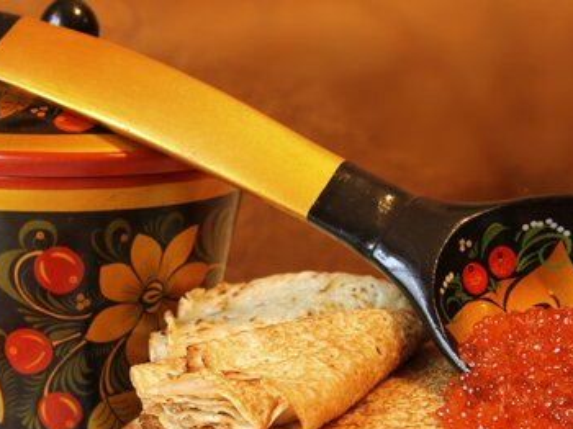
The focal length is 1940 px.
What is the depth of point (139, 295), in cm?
68.8
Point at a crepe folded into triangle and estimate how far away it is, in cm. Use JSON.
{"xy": [275, 356], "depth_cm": 63.1}
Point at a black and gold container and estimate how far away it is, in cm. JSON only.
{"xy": [45, 284], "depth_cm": 67.4}
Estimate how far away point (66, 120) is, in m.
0.680
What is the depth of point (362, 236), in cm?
66.5
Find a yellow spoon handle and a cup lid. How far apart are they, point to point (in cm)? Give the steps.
Yellow spoon handle: pixel (164, 110), depth ≈ 67.8 cm
Cup lid: pixel (12, 136), depth ≈ 66.9 cm
Offset in the image plane ≈ 5.3 cm
Depth offset = 67.8 - 66.9 = 0.9 cm
Total distance = √(offset in the image plane² + depth offset²) = √(5.3² + 0.9²) = 5.4 cm
